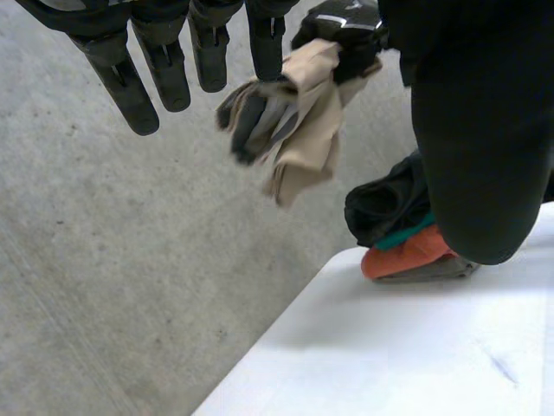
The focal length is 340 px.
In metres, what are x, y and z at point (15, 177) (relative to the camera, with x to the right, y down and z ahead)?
(-0.434, -0.056, 0.555)

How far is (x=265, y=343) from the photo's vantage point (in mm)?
740

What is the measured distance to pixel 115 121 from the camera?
0.69 meters

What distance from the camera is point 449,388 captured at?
1.275 feet

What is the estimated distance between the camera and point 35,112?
1.965ft

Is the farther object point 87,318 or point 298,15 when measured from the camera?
point 298,15

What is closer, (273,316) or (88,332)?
(88,332)

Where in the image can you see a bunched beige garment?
(303, 130)

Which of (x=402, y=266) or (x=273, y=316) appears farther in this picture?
(x=273, y=316)

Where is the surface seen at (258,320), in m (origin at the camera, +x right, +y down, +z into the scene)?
(-0.045, 0.254, 0.789)

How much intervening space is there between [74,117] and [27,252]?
0.26m

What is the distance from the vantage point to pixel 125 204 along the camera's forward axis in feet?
2.17

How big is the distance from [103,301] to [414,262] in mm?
544

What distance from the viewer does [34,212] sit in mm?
561

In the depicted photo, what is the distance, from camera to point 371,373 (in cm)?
47.6

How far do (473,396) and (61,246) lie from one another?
2.074 feet

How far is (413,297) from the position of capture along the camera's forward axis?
23.16 inches

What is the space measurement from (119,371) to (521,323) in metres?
0.61
